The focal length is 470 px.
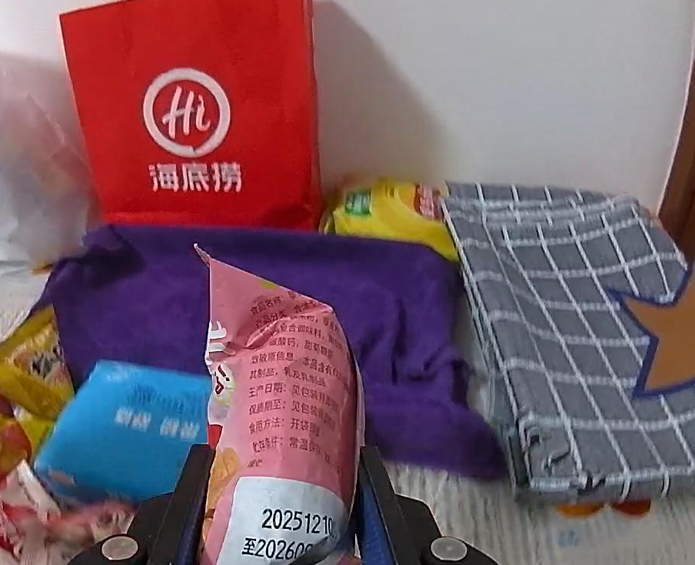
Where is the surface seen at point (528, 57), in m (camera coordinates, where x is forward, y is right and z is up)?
(0.455, 0.204, 0.250)

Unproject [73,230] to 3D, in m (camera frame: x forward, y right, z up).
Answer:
(0.457, -0.297, 0.065)

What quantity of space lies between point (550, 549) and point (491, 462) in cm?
7.0

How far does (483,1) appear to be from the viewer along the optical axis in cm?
42.3

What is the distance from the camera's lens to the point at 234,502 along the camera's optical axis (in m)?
0.08

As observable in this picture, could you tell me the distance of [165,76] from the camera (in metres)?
0.37

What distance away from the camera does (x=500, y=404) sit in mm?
302

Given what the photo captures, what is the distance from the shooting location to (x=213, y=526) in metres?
0.08

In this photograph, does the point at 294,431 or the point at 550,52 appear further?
the point at 550,52

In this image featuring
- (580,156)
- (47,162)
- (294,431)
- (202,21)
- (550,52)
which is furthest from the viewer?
(580,156)

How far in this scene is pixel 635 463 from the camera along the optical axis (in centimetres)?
25.1

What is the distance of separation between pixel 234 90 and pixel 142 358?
0.24m

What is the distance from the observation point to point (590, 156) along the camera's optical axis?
51.5 centimetres

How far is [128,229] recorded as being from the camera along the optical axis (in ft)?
1.49

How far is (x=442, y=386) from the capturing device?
29.2cm

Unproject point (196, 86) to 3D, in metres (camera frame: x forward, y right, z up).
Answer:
(0.376, -0.126, 0.175)

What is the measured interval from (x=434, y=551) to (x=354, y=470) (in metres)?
0.03

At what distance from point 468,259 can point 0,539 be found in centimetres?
38.3

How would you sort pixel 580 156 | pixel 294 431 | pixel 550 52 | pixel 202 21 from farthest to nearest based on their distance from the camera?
1. pixel 580 156
2. pixel 550 52
3. pixel 202 21
4. pixel 294 431

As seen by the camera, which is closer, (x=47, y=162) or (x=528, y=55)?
(x=47, y=162)

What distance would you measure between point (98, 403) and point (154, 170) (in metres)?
0.27

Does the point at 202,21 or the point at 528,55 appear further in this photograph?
the point at 528,55

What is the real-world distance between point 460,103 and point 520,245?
172mm
